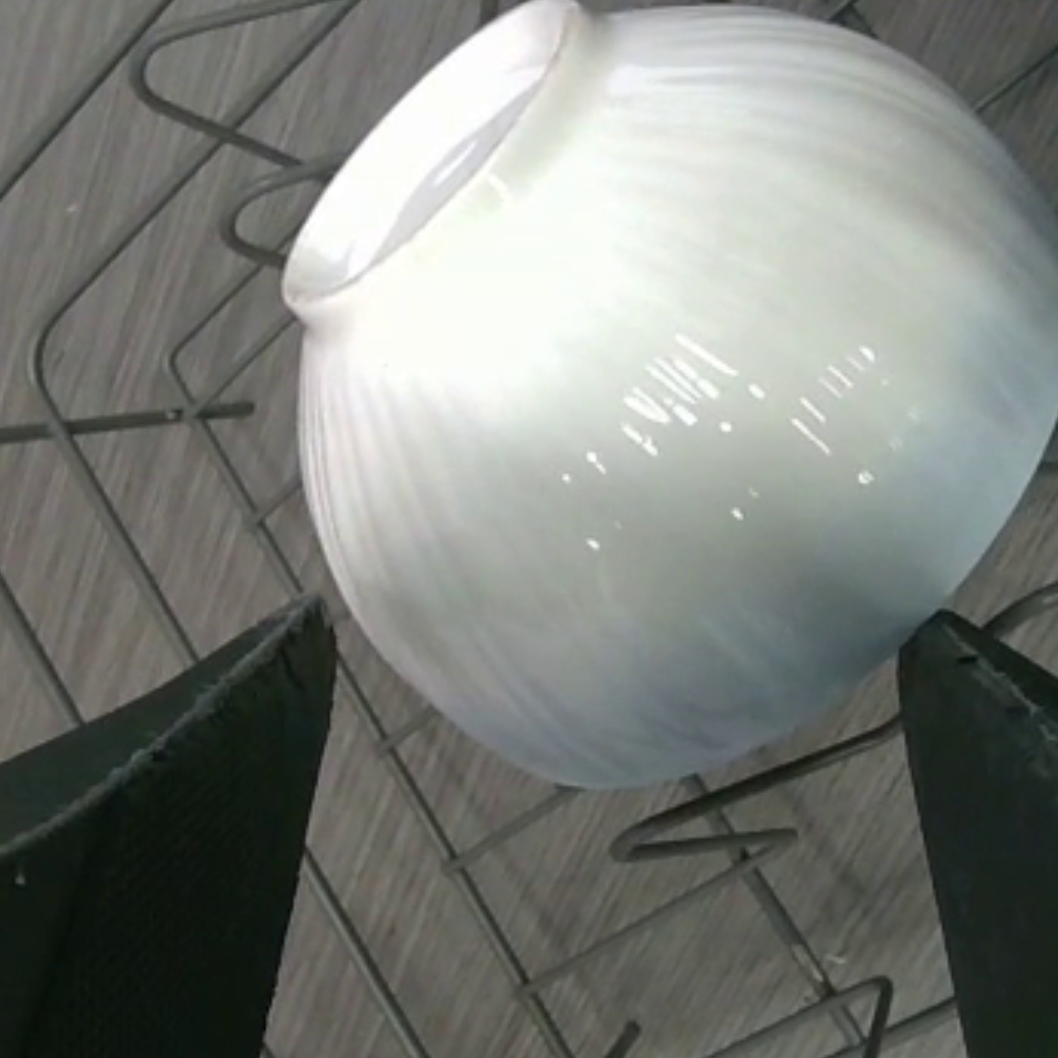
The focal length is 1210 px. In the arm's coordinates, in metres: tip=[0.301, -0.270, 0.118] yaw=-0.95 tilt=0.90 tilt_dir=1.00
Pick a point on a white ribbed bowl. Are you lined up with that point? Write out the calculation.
White ribbed bowl: pixel (689, 313)
Spot straight below the gripper: (627, 621)
Gap right in the picture: about 0.016 m
Gap up in the picture: about 0.036 m
Picture right, in the arm's axes = (cos(yaw), sin(yaw)) = (cos(-0.95), sin(-0.95)) = (0.582, -0.813)
Picture up, in the arm's axes = (-sin(yaw), cos(yaw)) = (0.813, 0.582)
Move = gap right * picture right + gap up * picture up = 0.016 * (0.582, -0.813) + 0.036 * (0.813, 0.582) = (0.039, 0.008) m
Goal = tip + move = (0.301, -0.270) + (0.039, 0.008) = (0.340, -0.262) m
Length of the move = sqrt(0.039^2 + 0.008^2) = 0.040 m
Lined up (within 0.02 m)? 0.040 >= 0.02, so no
